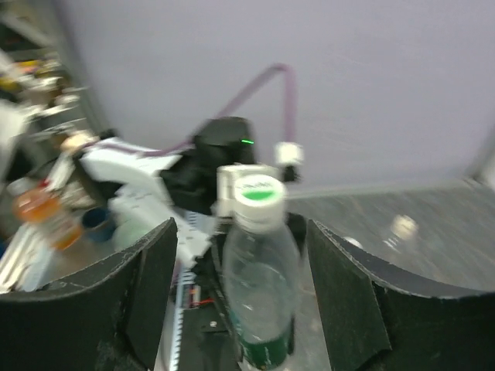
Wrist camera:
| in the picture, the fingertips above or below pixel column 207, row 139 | Below. |
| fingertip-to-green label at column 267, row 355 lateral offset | 1.9 centimeters right. |
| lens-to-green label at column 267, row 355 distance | 25.3 centimeters. |
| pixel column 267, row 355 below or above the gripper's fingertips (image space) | Below. |
